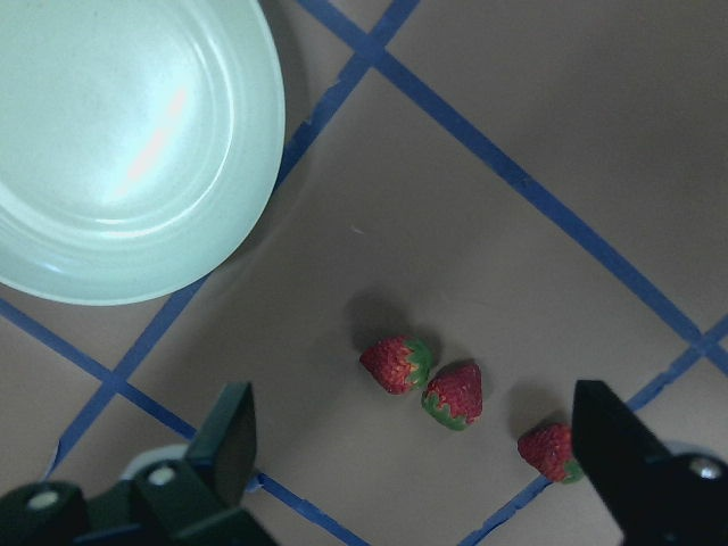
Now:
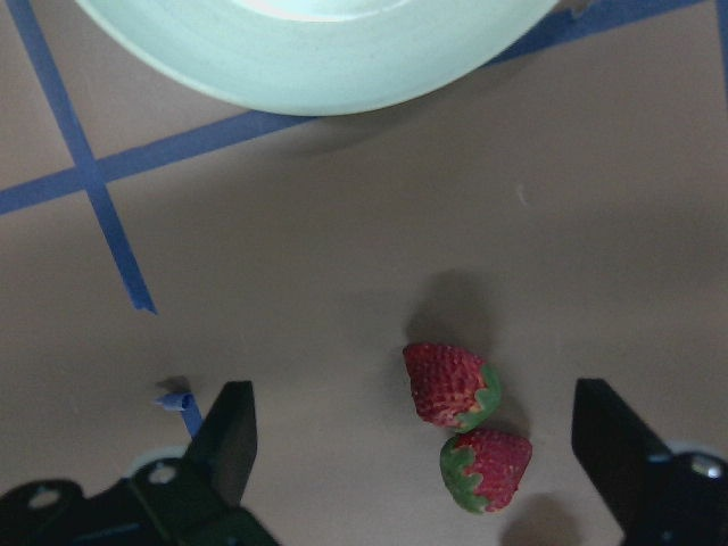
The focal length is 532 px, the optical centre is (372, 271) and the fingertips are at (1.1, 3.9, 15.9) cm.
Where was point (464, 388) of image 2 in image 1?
[398, 361]
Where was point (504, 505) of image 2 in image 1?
[478, 412]
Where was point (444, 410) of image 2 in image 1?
[397, 380]
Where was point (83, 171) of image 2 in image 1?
[109, 382]
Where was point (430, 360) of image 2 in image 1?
[373, 357]
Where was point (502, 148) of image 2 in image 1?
[326, 214]
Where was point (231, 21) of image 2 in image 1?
[133, 248]
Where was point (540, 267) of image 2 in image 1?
[399, 261]
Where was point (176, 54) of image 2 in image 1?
[115, 289]
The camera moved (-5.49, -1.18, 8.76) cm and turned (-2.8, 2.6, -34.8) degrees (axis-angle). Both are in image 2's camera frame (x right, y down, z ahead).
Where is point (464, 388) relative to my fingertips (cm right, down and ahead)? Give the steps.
In image 1: (398, 361)
Lens distortion: small
With the camera's turn undone = (398, 361) rotated by (2.8, -2.6, 34.8) degrees = (327, 328)
Disparity in x = 327 - 464 = -137 px
Pixels from centre = 327 - 372 = -45 px
Depth = (focal length * move right - pixels from centre * move ahead) / disparity = (532 * (-5.49) - (-45) * 8.76) / (-137) = (-2920.68 - (-394.2)) / (-137) = -2526.48 / (-137) = 18.4 cm
Right of the camera = (x - centre x) * depth / focal length = (464 - 372) * 18.4 / 532 = 3.2 cm
Down from the camera = (y - centre y) * depth / focal length = (388 - 271) * 18.4 / 532 = 4.0 cm
From the fingertips = (right, down, depth) - fingertips = (3.2, 4.0, 18.4) - (1.1, 3.9, 15.9) = (2.1, 0.1, 2.5) cm
Between the fingers? no
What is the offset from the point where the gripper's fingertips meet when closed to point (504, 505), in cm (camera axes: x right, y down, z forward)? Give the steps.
In image 1: (478, 412)
Lens distortion: small
With the camera's turn undone = (478, 412) rotated by (2.8, -2.6, 34.8) degrees = (364, 413)
Disparity in x = 364 - 504 = -140 px
Pixels from centre = 364 - 372 = -8 px
Depth = (focal length * move right - pixels from centre * move ahead) / disparity = (532 * (-5.49) - (-8) * 8.76) / (-140) = (-2920.68 - (-70.08)) / (-140) = -2850.6 / (-140) = 20.4 cm
Right of the camera = (x - centre x) * depth / focal length = (504 - 372) * 20.4 / 532 = 5.1 cm
Down from the camera = (y - centre y) * depth / focal length = (505 - 271) * 20.4 / 532 = 9.0 cm
From the fingertips = (right, down, depth) - fingertips = (5.1, 9.0, 20.4) - (1.1, 3.9, 15.9) = (4.0, 5.1, 4.5) cm
Between the fingers? no
